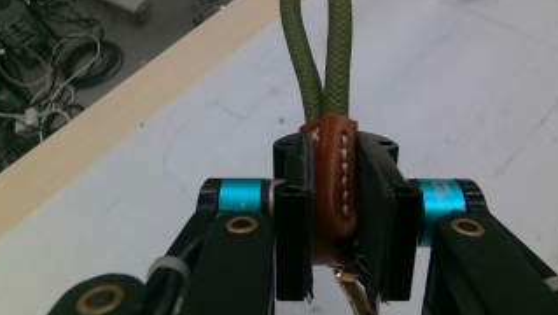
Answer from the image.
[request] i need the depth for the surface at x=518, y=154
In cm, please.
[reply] 25.2
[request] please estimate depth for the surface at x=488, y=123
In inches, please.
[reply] 10.6
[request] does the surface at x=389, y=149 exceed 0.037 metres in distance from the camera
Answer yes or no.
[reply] Yes.
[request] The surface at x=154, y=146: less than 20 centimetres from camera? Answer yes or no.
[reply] No.
